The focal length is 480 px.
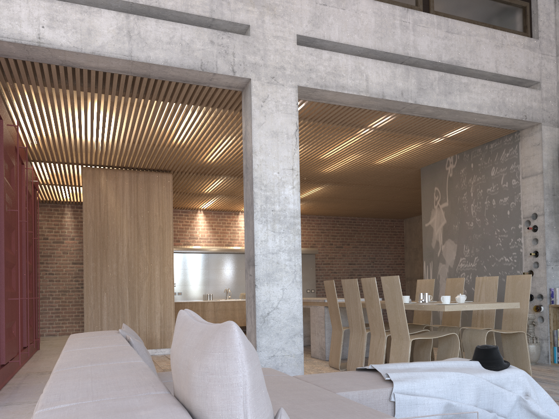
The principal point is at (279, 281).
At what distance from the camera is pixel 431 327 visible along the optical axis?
858cm

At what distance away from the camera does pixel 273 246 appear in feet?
16.3

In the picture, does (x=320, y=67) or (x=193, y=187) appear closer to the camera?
(x=320, y=67)

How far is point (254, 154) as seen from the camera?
194 inches

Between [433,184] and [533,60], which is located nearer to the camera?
[533,60]

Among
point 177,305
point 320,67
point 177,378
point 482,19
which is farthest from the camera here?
point 177,305

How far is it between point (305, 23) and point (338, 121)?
1364 mm

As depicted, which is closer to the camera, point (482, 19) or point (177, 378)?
point (177, 378)

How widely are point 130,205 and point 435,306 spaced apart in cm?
555

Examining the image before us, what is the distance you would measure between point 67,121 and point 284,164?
302cm

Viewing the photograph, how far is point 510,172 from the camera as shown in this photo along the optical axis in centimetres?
694

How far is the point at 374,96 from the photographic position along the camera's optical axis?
216 inches

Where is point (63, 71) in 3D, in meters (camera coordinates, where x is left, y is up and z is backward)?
(2.12, 2.07, -4.70)

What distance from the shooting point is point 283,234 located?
5027mm

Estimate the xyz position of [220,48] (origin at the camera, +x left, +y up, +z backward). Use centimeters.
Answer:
(59, 235, -483)

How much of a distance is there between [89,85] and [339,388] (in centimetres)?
433

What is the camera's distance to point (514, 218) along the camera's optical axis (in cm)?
688

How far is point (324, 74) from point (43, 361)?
5506 millimetres

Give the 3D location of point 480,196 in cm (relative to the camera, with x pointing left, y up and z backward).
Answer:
(-313, 134, -748)

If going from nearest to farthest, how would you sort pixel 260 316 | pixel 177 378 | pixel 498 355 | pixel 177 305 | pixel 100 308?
pixel 177 378 → pixel 498 355 → pixel 260 316 → pixel 100 308 → pixel 177 305

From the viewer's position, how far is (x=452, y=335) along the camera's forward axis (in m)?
5.10

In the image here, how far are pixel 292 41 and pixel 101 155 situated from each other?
151 inches

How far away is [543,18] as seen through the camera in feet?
21.4
